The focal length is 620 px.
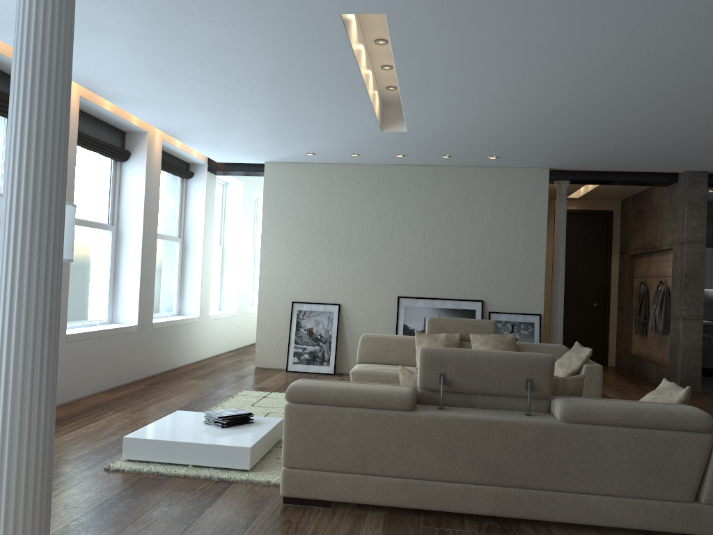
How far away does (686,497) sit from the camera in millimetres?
3311

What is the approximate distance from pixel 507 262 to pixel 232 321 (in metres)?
4.98

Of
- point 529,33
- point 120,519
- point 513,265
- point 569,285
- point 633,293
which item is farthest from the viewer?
point 569,285

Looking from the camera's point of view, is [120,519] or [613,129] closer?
[120,519]

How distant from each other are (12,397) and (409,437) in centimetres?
225

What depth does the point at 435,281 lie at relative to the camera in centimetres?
863

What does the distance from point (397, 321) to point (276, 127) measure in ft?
10.6

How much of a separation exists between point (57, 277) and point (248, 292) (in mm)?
9963

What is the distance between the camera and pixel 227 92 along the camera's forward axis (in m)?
5.69

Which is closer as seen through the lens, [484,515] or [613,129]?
[484,515]

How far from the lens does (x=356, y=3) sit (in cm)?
374

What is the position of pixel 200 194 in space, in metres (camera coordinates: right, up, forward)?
(-2.38, 1.11, 9.40)

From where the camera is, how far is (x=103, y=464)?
4.18m

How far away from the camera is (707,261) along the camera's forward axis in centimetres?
1071

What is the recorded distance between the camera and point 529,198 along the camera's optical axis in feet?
27.9

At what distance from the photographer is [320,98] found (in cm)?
573

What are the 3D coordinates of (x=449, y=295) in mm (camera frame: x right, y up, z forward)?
(1295, -393, 8605)

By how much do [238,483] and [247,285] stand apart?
26.0 ft

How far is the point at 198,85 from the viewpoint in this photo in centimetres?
550

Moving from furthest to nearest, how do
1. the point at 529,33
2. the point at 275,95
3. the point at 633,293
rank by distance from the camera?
the point at 633,293, the point at 275,95, the point at 529,33

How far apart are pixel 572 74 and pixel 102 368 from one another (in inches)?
214

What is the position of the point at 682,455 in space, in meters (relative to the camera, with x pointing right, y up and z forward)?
(1.75, -1.01, 3.32)

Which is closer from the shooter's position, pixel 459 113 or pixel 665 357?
pixel 459 113
